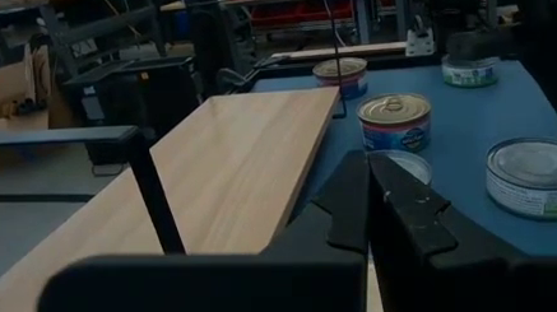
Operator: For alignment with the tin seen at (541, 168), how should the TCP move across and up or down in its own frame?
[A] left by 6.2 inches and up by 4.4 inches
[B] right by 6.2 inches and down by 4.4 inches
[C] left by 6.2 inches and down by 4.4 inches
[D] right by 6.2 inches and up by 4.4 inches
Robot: [B]
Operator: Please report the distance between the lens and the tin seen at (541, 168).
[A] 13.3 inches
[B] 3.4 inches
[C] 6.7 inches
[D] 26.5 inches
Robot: [A]
